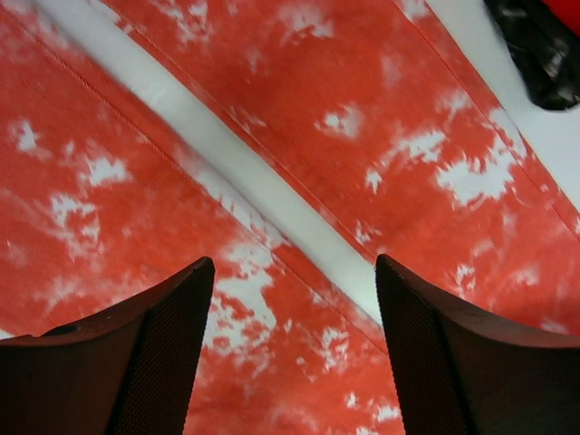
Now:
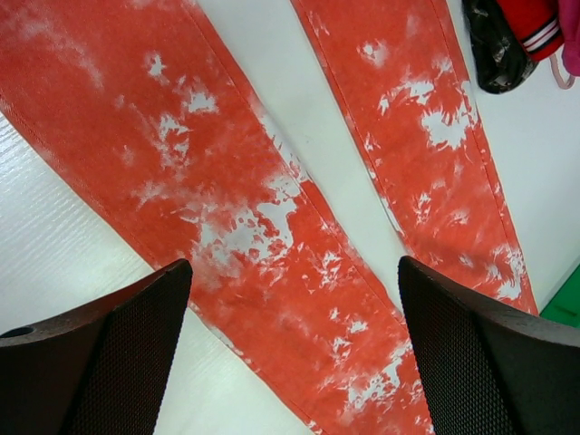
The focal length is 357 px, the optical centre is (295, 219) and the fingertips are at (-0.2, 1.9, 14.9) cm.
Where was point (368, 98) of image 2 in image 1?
[347, 179]
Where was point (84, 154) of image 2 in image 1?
out of view
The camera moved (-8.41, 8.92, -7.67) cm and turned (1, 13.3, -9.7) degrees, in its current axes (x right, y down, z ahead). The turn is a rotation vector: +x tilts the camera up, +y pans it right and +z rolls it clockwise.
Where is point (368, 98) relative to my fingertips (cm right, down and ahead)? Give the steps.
Same point in image 1: (347, 179)
Lens distortion: small
Without the rotation = (347, 179) rotated by (-1, -13.3, 9.7) degrees = (269, 188)
Disparity in x = 269 - 368 = -99 px
Pixels from centre = 269 - 295 = -26 px
Depth = (focal length * move right - pixels from centre * move ahead) / disparity = (357 * (-8.41) - (-26) * (-7.67)) / (-99) = (-3002.37 - 199.42) / (-99) = -3201.79 / (-99) = 32.3 cm
Right of the camera = (x - centre x) * depth / focal length = (368 - 295) * 32.3 / 357 = 6.6 cm
Down from the camera = (y - centre y) * depth / focal length = (98 - 219) * 32.3 / 357 = -10.9 cm
Offset = (right, down, depth) - fingertips = (6.6, -10.9, 32.3) - (-0.2, 1.9, 14.9) = (6.8, -12.8, 17.4) cm
If I closed now, would that point be between the fingertips? no
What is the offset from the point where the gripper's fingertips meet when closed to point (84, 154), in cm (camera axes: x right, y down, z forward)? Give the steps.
Same point in image 1: out of view, so can't triangulate
Estimated depth ~ 22.6 cm
Right of the camera = (x - centre x) * depth / focal length = (84 - 295) * 22.6 / 357 = -13.4 cm
Down from the camera = (y - centre y) * depth / focal length = (154 - 219) * 22.6 / 357 = -4.1 cm
Offset = (right, down, depth) - fingertips = (-13.4, -4.1, 22.6) - (-0.2, 1.9, 14.9) = (-13.2, -6.0, 7.7) cm
If I closed now, would that point be between the fingertips? no
